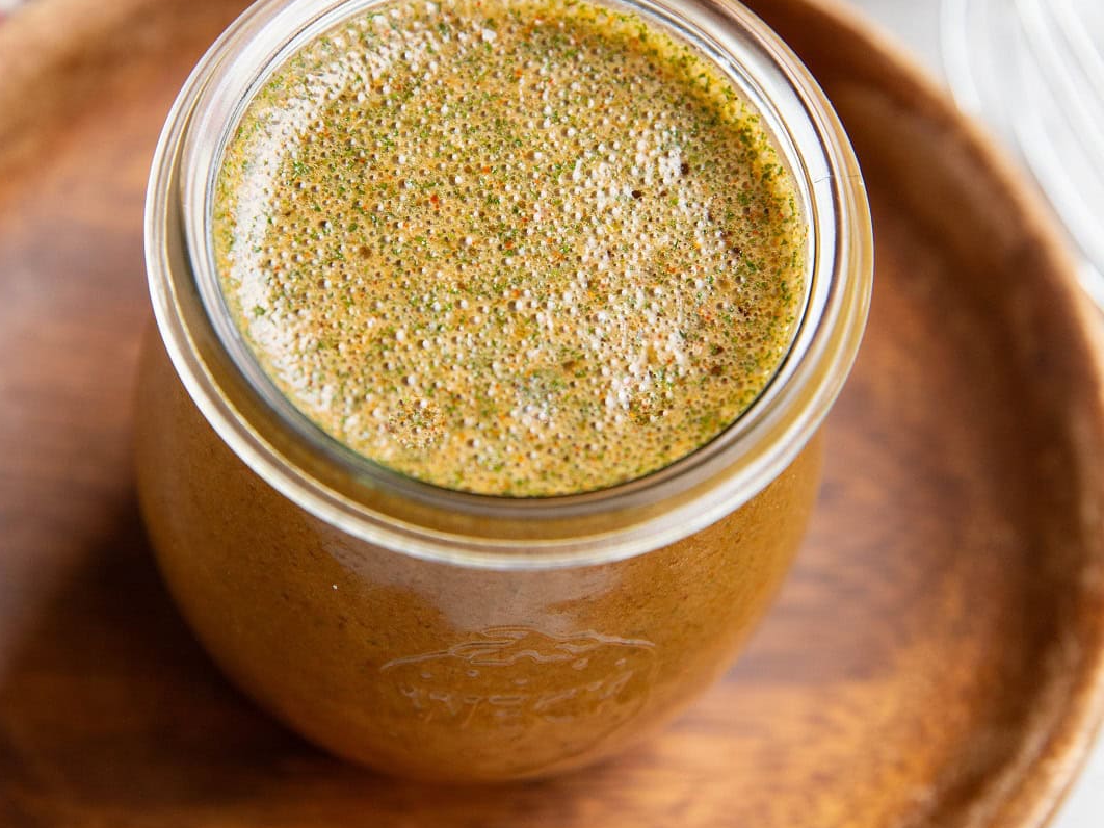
<question>In three-dimensional space, how far apart are the glass jar near (437, 559) and the jar mouth near (450, 507) in inches?</question>
<answer>0.3</answer>
<question>Is the jar mouth less than 15 in from the camera? Answer yes or no.</question>
<answer>yes</answer>
<question>I'm checking: the surface at (693, 780) further than 29 in from the camera? Answer yes or no.</question>
<answer>no</answer>
<question>Measure how far the surface at (1005, 767) and the surface at (595, 50) are from each other. Answer in inches.</question>
<answer>3.6</answer>
<question>what depth is the glass jar at
Answer in inches.</question>
<answer>10.3</answer>
<question>how far is it the surface at (1049, 725) to the surface at (693, 780)
Answer in inches.</question>
<answer>1.6</answer>
<question>How far off is the surface at (1049, 725) from whoever took this picture in inches?</question>
<answer>12.2</answer>
<question>Is the surface at (595, 50) more than 30 in from where the picture was taken? Answer yes or no.</question>
<answer>no</answer>
